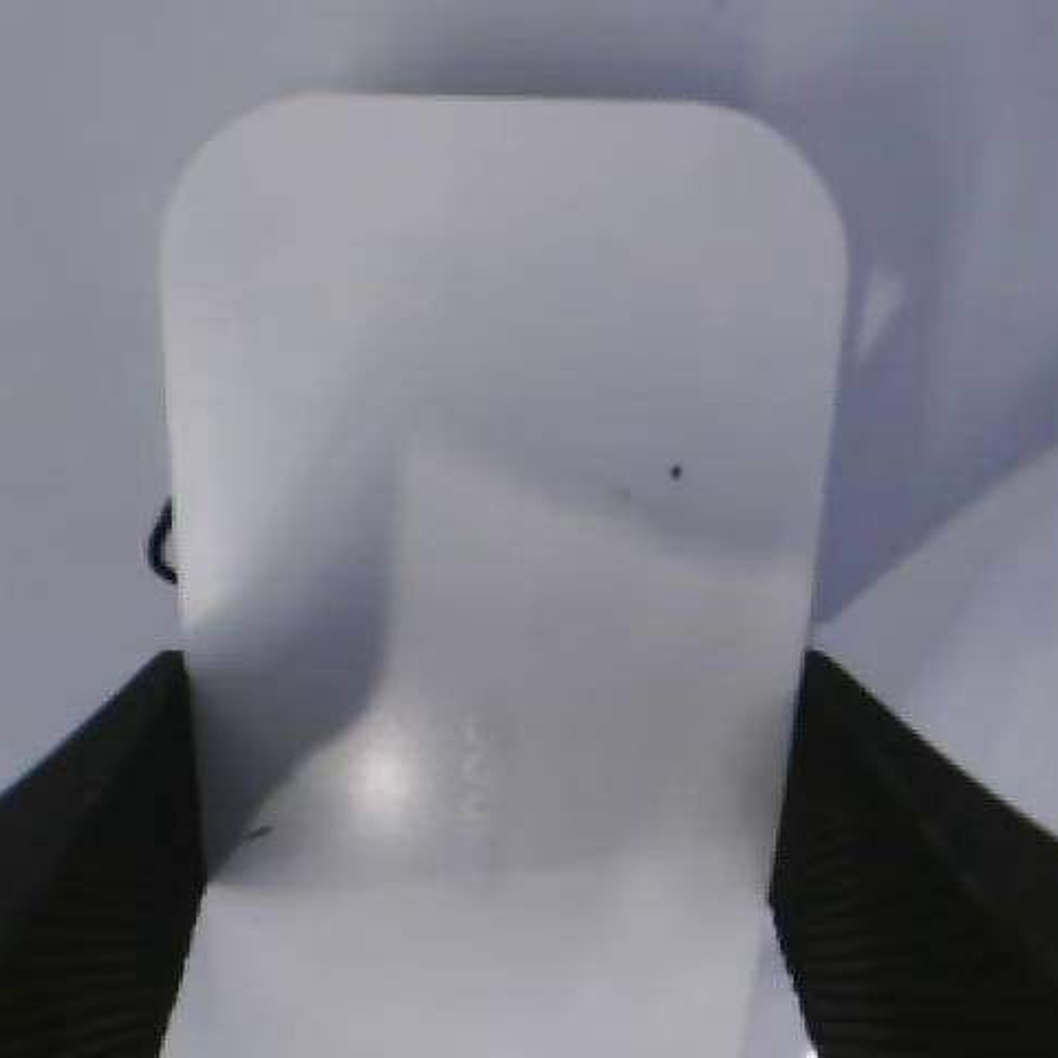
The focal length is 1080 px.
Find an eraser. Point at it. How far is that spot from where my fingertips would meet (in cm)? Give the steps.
Where the fingertips would meet: at (484, 715), depth: about 12.1 cm
Eraser: at (503, 554), depth: about 10.3 cm
Forward = object depth - fingertip depth = 10.3 - 12.1 = -1.8 cm
Right of the fingertips: about 0.2 cm
Down from the fingertips: about -1.9 cm
Straight-line distance = sqrt(forward^2 + right^2 + down^2) = sqrt((-1.8)^2 + 0.2^2 + (-1.9)^2) = 2.6 cm
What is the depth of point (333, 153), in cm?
9.3
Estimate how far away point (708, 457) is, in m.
0.10
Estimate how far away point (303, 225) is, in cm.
9.5
